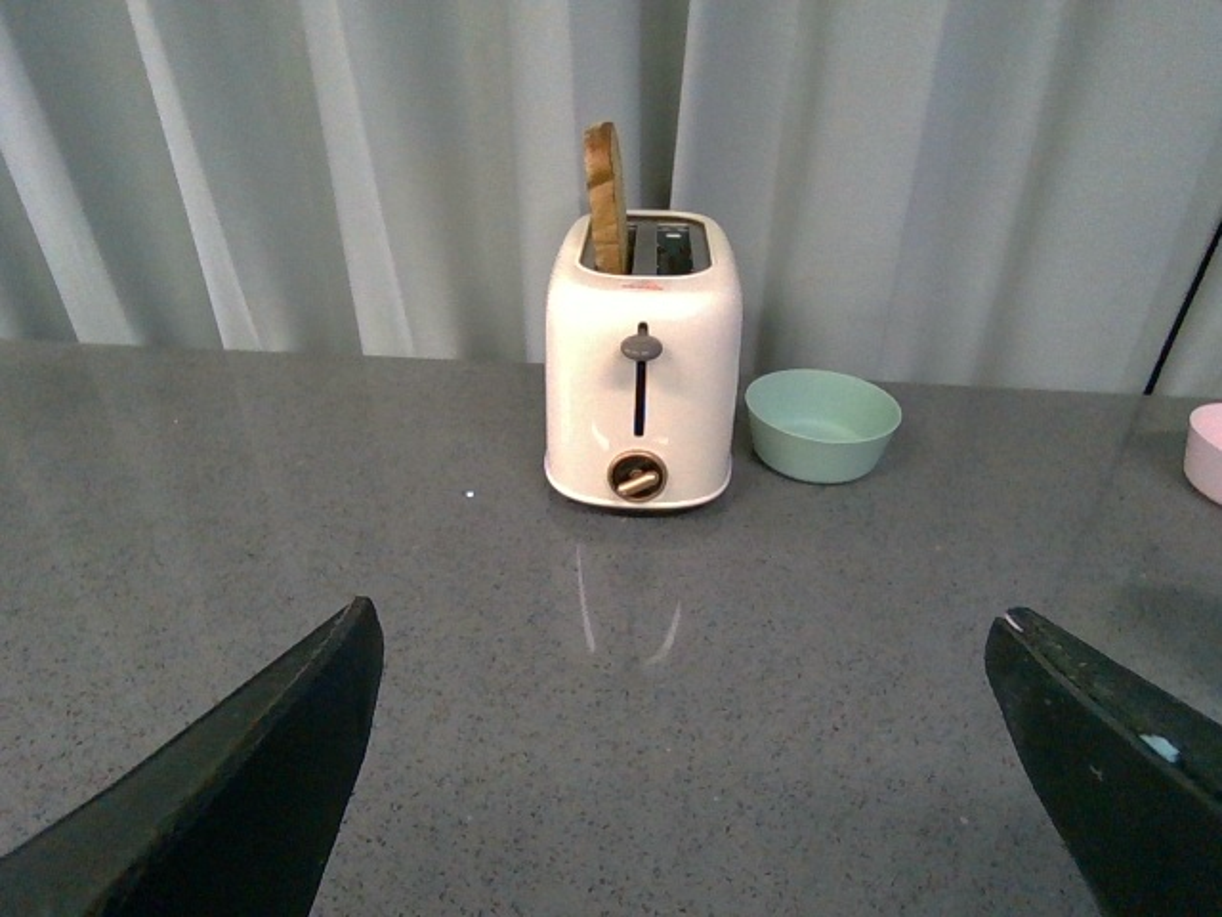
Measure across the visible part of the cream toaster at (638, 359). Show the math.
Actual span ≈ 12.3 cm
Edge pixels: (544, 357), (737, 363)
Span in pixels = √((737 - 544)² + (363 - 357)²) = 193 px
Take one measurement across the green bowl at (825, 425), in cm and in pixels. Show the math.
Actual span ≈ 11.4 cm
Edge pixels: (751, 426), (898, 426)
Span in pixels = 898 - 751 = 147 px
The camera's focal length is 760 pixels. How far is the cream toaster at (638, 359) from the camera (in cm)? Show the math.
Distance from the camera = focal length × actual span / span in pixels = 760 × 12.3 / 193 = 48.4 cm
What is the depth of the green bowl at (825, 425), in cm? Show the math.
Distance from the camera = focal length × actual span / span in pixels = 760 × 11.4 / 147 = 58.9 cm
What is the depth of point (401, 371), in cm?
75.6
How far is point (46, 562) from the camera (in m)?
0.49
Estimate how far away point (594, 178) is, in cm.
49.2
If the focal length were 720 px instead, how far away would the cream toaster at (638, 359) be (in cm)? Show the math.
Distance from the camera = focal length × actual span / span in pixels = 720 × 12.3 / 193 = 45.9 cm
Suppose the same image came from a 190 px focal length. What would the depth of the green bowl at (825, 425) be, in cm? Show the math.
Distance from the camera = focal length × actual span / span in pixels = 190 × 11.4 / 147 = 14.7 cm
